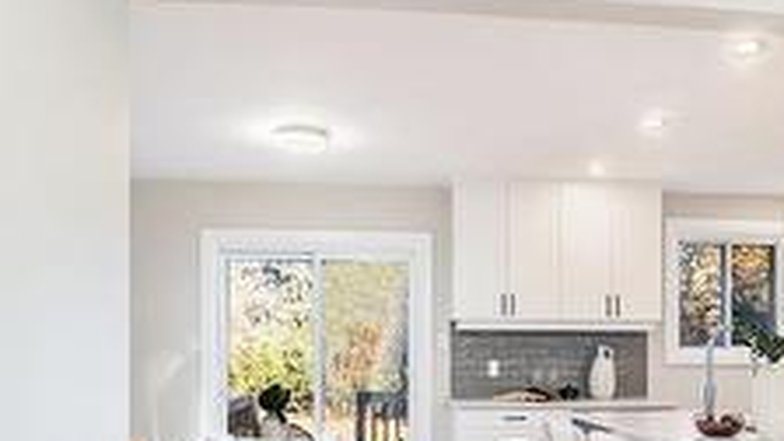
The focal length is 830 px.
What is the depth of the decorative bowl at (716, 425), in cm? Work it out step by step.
Endpoints: (695, 426), (744, 424)
Real span ≈ 19.0 cm
Apparent span = √((744 - 695)² + (426 - 424)²) = 49 px
Depth = focal length · real span / apparent span = 830 · 19.0 / 49 = 321.8 cm
